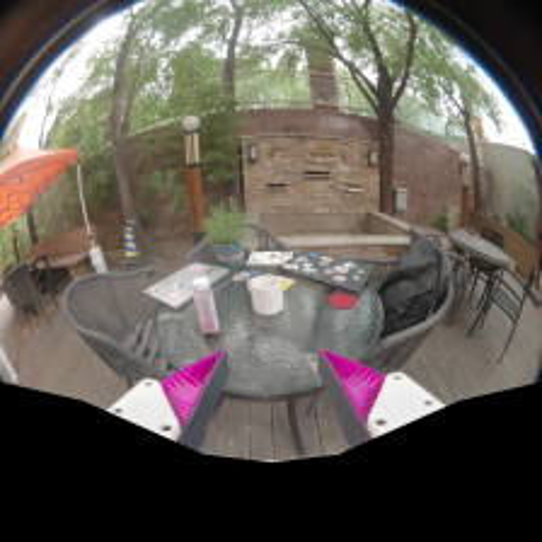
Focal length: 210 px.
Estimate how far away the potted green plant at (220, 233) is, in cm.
91.9
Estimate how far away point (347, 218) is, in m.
3.995
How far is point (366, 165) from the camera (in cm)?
351.0
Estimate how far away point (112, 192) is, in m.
2.681
